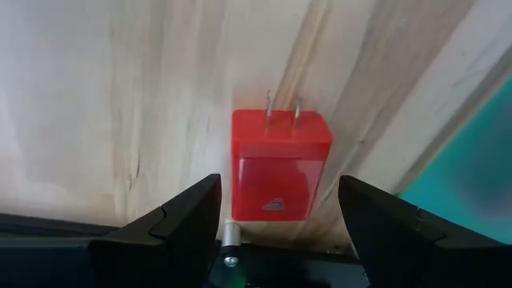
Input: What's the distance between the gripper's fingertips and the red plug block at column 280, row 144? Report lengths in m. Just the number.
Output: 0.022
